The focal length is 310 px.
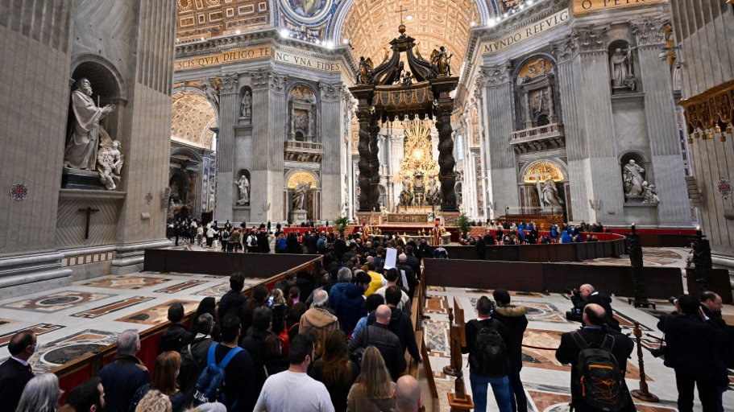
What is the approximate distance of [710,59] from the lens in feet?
20.4

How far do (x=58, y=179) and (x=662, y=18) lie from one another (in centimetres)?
2377

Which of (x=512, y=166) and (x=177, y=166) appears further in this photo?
(x=177, y=166)

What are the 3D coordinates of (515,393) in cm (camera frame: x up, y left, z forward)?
(-166, -132, 272)

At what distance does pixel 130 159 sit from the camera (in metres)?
8.49

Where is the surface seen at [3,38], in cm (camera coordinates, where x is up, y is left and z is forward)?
(324, 701, 590)

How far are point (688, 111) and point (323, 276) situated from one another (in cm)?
605

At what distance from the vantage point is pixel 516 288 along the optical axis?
6922mm

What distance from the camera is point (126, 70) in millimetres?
8867

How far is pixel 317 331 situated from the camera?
245 centimetres

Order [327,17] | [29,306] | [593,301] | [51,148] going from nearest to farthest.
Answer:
[593,301], [29,306], [51,148], [327,17]

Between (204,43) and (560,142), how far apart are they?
77.5ft

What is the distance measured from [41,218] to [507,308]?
350 inches

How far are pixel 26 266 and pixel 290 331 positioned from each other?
6.78 m

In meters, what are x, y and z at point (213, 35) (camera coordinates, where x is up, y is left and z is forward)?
(12.09, 10.81, 21.61)

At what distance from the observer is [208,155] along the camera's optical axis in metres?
30.2

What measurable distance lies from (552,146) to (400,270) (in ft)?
54.2

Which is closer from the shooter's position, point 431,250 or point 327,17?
point 431,250

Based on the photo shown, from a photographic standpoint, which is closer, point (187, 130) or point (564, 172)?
point (564, 172)

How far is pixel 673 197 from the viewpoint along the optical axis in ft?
45.7

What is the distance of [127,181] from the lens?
8430 mm

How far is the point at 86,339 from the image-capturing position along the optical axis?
3902mm

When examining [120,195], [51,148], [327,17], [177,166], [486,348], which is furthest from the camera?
[177,166]
